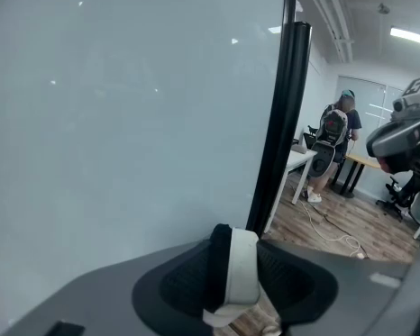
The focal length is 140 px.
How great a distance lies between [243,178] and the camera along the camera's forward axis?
0.421ft

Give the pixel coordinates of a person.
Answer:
[352,120]

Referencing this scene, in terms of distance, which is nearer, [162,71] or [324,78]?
[162,71]

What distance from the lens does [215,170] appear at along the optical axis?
0.10m

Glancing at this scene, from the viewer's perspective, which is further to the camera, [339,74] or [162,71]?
[339,74]

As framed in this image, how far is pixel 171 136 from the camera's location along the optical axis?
0.07 m

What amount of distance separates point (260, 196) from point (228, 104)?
0.12 m

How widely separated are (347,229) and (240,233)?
201.9cm

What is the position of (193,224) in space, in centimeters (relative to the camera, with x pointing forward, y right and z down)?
(11.0, -1.5, 4.8)

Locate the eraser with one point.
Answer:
[244,283]

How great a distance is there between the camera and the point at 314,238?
1.04 metres

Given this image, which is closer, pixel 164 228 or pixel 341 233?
pixel 164 228

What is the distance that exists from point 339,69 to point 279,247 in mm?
4019

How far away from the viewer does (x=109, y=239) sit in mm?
69

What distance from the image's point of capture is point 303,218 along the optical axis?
131.1cm

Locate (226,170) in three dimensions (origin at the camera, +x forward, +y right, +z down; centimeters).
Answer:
(10.9, 1.3, 0.2)

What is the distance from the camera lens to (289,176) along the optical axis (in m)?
2.29

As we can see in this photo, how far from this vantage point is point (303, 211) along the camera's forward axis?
1.43 metres

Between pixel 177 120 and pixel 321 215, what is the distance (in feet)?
6.56
